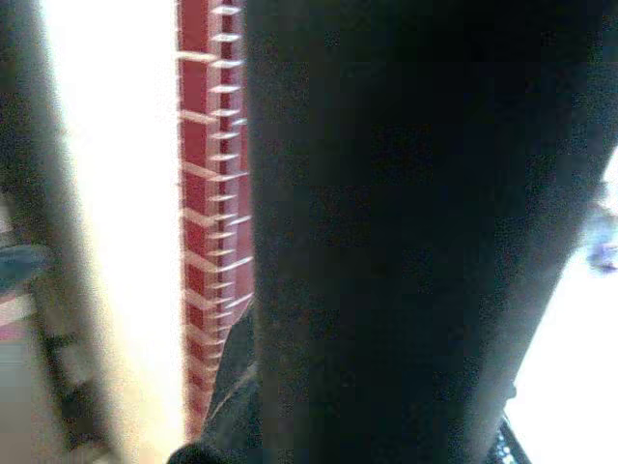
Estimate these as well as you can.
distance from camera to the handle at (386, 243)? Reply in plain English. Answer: The estimated depth of the handle at (386, 243) from the camera is 0.063 m.
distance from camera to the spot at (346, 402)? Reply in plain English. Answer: The estimated depth of the spot at (346, 402) from the camera is 0.074 m.
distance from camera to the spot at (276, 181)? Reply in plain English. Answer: The estimated depth of the spot at (276, 181) from the camera is 0.067 m.
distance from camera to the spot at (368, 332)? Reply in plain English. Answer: The estimated depth of the spot at (368, 332) from the camera is 0.069 m.
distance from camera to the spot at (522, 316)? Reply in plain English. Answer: The estimated depth of the spot at (522, 316) from the camera is 0.070 m.
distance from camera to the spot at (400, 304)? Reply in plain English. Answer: The estimated depth of the spot at (400, 304) from the camera is 0.066 m.
